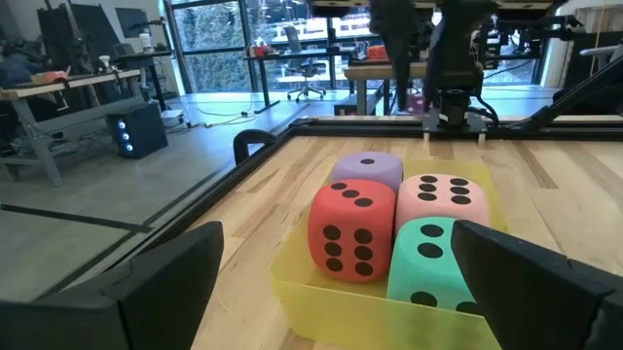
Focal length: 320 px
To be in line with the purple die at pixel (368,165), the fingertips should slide five centimetres right.
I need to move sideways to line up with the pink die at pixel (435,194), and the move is ten centimetres right.
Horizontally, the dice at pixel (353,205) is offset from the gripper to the right.
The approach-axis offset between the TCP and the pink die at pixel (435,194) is eighteen centimetres.
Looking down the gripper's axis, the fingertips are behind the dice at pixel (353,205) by seventeen centimetres.
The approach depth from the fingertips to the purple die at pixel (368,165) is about twenty-six centimetres.
